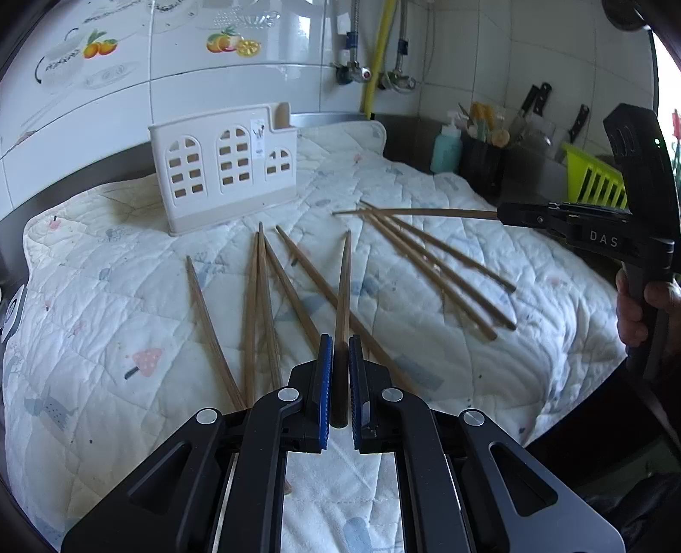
camera-to-scattered chopsticks at 252,307 distance: 20.0 cm.
camera-to-quilt-covered kitchen bench at 125,298 distance: 19.3 cm.
camera-to-white holder at 223,169 distance: 27.6 cm.
camera-to-spot at pixel 155,221 distance: 31.2 cm.
camera-to-spot at pixel 443,367 distance: 16.7 cm.
camera-to-spot at pixel 283,193 distance: 35.3 cm.
